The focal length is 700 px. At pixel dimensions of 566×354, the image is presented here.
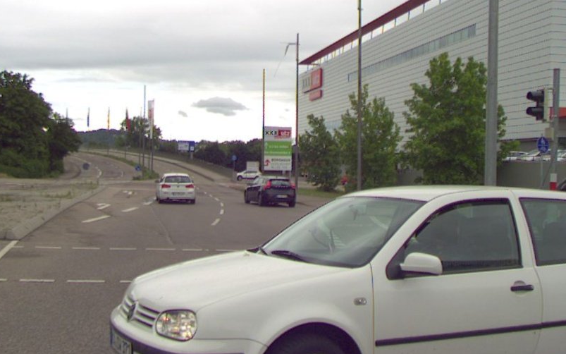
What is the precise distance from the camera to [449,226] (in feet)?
14.8

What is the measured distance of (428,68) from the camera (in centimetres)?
3705

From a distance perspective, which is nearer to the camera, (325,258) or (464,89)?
(325,258)

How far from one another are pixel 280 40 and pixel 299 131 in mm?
11413

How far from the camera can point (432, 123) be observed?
36.3 m

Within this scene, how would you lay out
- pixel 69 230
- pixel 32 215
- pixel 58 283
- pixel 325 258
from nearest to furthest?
pixel 325 258
pixel 58 283
pixel 69 230
pixel 32 215

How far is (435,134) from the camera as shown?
126 ft

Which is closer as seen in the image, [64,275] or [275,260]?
[275,260]

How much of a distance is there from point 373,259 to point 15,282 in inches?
239

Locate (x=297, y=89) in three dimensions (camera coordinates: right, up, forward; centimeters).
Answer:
(103, 625, 5186)

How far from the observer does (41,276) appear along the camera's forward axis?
9.42m

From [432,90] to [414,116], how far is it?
2.27 meters

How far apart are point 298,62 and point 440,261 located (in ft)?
157

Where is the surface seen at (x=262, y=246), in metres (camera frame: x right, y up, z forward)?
(-0.16, -0.51, 5.34)

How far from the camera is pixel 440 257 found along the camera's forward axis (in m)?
4.82

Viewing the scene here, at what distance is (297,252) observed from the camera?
15.5 ft

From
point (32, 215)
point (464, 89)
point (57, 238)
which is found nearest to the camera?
point (57, 238)

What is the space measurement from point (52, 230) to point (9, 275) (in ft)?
22.7

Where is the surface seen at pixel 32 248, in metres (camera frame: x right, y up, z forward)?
(-4.61, -1.26, 12.56)

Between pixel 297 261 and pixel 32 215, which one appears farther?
pixel 32 215

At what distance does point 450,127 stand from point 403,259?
32.3 m

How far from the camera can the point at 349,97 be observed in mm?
50700

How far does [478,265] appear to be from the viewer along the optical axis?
14.5 ft
